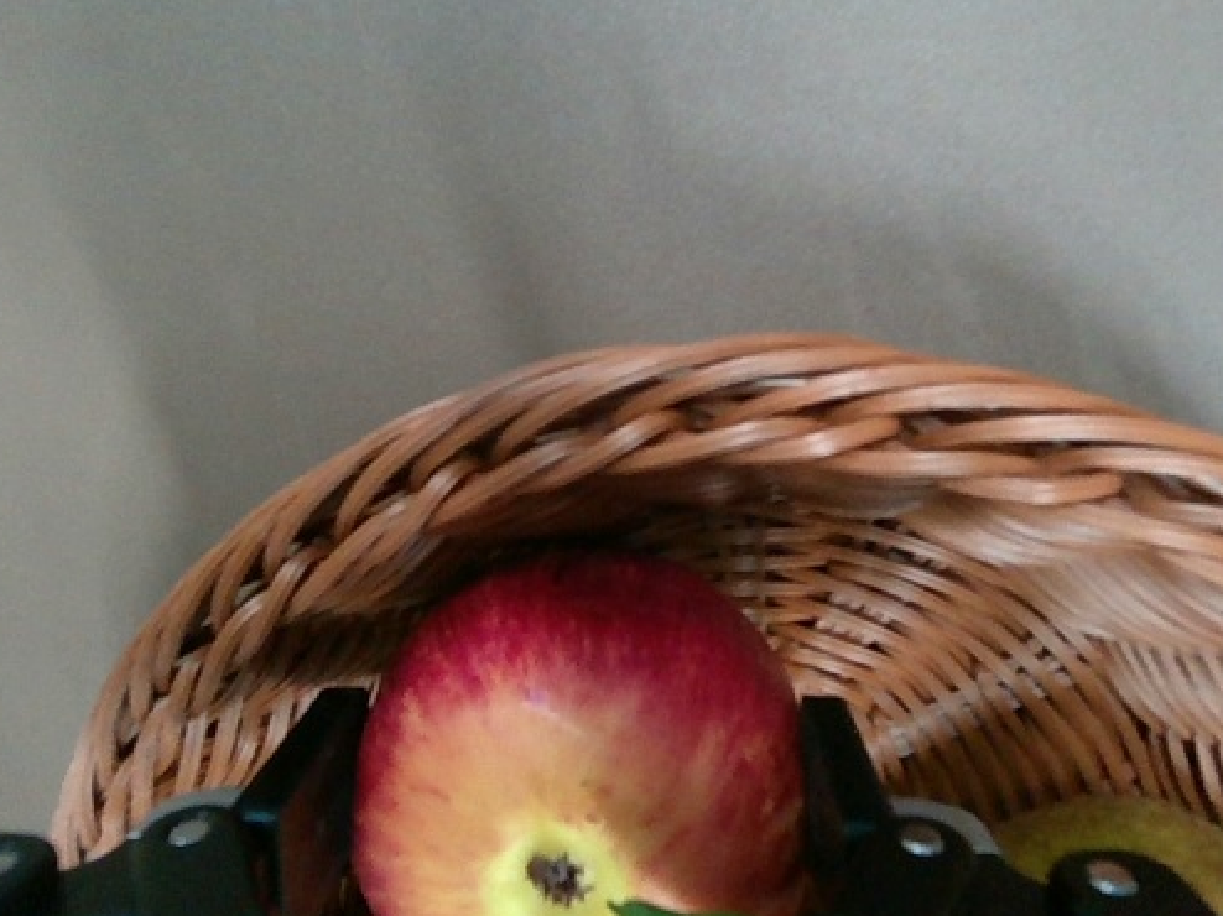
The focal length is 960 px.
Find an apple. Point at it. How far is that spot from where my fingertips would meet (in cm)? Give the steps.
Where the fingertips would meet: pixel (583, 769), depth: about 16.4 cm
Apple: pixel (583, 748), depth: about 11.5 cm
Ahead = object depth - fingertip depth = 11.5 - 16.4 = -4.9 cm
Right of the fingertips: about 0.3 cm
Down from the fingertips: about -2.1 cm
Total distance = sqrt(ahead^2 + right^2 + down^2) = sqrt((-4.9)^2 + 0.3^2 + (-2.1)^2) = 5.3 cm
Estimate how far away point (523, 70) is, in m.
0.176
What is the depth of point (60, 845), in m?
0.139
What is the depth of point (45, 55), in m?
0.185
